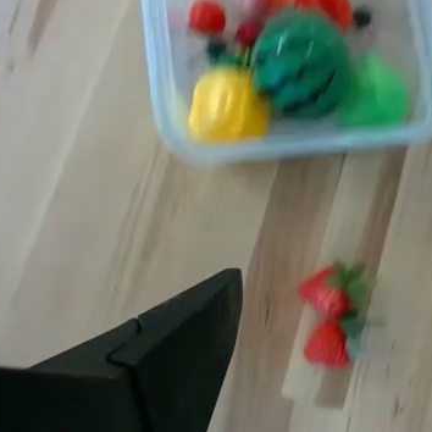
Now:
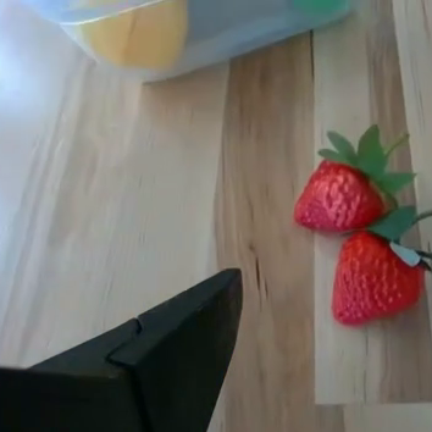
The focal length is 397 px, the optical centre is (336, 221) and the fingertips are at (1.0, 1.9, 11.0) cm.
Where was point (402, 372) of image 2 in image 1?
[329, 389]
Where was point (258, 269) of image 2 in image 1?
[267, 314]
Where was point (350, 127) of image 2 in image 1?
[350, 231]
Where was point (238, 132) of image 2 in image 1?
[277, 210]
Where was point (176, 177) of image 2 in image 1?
[229, 233]
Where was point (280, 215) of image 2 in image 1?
[289, 283]
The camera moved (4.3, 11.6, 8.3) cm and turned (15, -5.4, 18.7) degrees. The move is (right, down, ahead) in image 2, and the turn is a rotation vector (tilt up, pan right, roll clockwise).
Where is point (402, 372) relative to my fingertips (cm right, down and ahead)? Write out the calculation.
Match in image 1: (329, 389)
Lens distortion: small
Without the rotation = (329, 389) rotated by (-15, 5.4, -18.7) degrees = (451, 516)
Shift in y = 516 - 372 = 144 px
Pixels from centre = 516 - 221 = 295 px
Depth = (focal length * move down - pixels from centre * move ahead) / shift = (397 * 11.6 - 295 * 8.3) / 144 = (4605.2 - 2448.5) / 144 = 2156.7 / 144 = 15.0 cm
Right of the camera = (x - centre x) * depth / focal length = (402 - 336) * 15.0 / 397 = 2.5 cm
Down from the camera = (y - centre y) * depth / focal length = (372 - 221) * 15.0 / 397 = 5.7 cm
From the fingertips = (right, down, depth) - fingertips = (2.5, 5.7, 15.0) - (1.0, 1.9, 11.0) = (1.5, 3.8, 4.0) cm
Would the fingertips close on that exact spot? no
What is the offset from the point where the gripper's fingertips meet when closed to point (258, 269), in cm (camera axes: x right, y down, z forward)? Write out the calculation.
Match in image 1: (267, 314)
Lens distortion: small
Without the rotation = (267, 314) rotated by (-15, 5.4, -18.7) degrees = (354, 444)
Shift in y = 444 - 269 = 175 px
Pixels from centre = 444 - 221 = 223 px
Depth = (focal length * move down - pixels from centre * move ahead) / shift = (397 * 11.6 - 223 * 8.3) / 175 = (4605.2 - 1850.9) / 175 = 2754.3 / 175 = 15.7 cm
Right of the camera = (x - centre x) * depth / focal length = (258 - 336) * 15.7 / 397 = -3.1 cm
Down from the camera = (y - centre y) * depth / focal length = (269 - 221) * 15.7 / 397 = 1.9 cm
From the fingertips = (right, down, depth) - fingertips = (-3.1, 1.9, 15.7) - (1.0, 1.9, 11.0) = (-4.1, 0.0, 4.7) cm
Would the fingertips close on that exact spot? no
